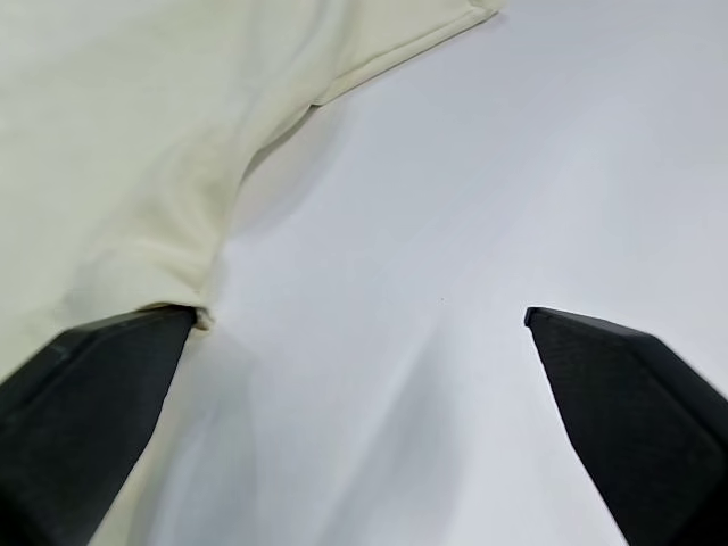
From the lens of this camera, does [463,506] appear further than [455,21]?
No

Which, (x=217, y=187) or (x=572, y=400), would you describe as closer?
(x=572, y=400)

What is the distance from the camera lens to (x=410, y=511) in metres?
0.107

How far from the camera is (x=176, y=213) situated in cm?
12.0

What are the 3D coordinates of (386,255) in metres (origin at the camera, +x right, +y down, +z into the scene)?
(0.009, -0.015, 0.142)

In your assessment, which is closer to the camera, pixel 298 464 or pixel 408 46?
pixel 298 464

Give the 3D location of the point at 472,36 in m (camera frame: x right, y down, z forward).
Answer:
(0.065, -0.152, 0.207)

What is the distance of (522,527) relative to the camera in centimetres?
10.7

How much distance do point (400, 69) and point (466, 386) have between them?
0.167 m

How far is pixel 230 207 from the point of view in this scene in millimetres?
135

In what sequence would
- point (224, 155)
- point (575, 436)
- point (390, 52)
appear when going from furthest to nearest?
1. point (390, 52)
2. point (224, 155)
3. point (575, 436)

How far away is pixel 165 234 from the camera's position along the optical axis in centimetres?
11.6

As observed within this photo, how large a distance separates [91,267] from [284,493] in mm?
94

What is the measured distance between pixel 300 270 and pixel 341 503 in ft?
0.265

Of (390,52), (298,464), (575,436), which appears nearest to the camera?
(575,436)

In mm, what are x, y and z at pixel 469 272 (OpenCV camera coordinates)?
(44, -8, 144)

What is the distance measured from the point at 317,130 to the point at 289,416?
4.98 inches

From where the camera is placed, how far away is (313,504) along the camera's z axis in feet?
0.342

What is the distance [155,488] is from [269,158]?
0.129m

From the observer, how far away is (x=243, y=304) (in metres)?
0.126

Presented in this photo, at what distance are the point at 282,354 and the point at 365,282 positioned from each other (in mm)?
42

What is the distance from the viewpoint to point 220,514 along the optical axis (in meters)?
0.100

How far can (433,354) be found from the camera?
128 mm
